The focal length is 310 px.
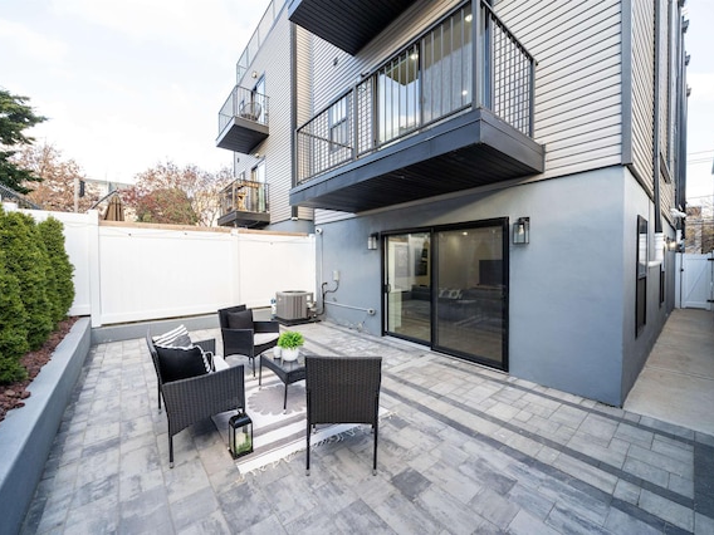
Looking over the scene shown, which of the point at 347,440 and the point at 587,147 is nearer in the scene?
the point at 347,440

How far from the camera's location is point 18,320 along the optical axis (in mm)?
2903

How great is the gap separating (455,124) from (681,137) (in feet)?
45.5

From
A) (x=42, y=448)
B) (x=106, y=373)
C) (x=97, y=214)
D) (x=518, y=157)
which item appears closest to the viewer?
(x=42, y=448)

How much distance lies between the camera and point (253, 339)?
176 inches

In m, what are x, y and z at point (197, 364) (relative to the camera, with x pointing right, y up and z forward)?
(-1.47, -0.91, 2.95)

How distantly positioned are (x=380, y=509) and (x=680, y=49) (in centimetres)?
1461

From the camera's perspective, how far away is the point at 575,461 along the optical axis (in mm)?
2495

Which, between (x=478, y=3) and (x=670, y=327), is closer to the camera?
(x=478, y=3)

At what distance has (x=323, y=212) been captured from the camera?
8.42m

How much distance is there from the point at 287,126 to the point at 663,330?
11890 mm

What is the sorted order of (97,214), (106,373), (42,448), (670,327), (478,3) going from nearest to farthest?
(42,448), (478,3), (106,373), (97,214), (670,327)

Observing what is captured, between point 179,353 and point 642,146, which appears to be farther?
point 642,146

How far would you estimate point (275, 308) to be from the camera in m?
8.10

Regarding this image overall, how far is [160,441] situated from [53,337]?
3.14 meters

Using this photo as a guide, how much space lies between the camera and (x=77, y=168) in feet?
49.4

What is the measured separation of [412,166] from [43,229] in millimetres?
6125

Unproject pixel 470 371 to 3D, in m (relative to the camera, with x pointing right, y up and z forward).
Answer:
(1.70, -1.54, 4.54)

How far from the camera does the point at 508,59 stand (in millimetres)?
4139

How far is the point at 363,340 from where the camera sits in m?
6.40

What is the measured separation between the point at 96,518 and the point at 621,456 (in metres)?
3.94

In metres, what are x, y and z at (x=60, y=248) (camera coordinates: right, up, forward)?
(-5.15, 0.34, 5.62)

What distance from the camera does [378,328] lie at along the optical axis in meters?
6.68
